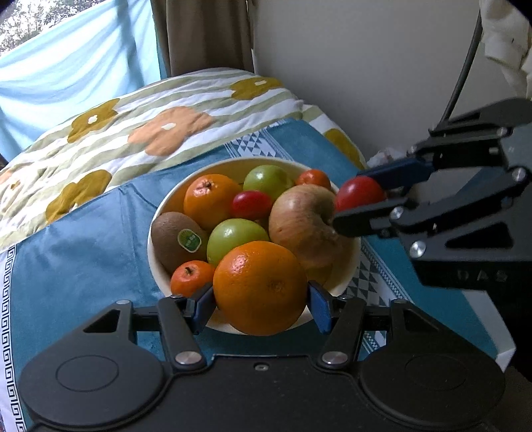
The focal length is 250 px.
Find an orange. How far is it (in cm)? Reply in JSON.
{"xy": [259, 282], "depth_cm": 12.1}
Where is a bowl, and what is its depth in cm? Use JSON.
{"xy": [235, 168], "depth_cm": 28.5}
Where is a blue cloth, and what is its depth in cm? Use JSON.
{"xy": [96, 56], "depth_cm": 88.6}
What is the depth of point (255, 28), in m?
1.006
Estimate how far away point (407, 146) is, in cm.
67.7
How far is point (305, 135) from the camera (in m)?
0.358
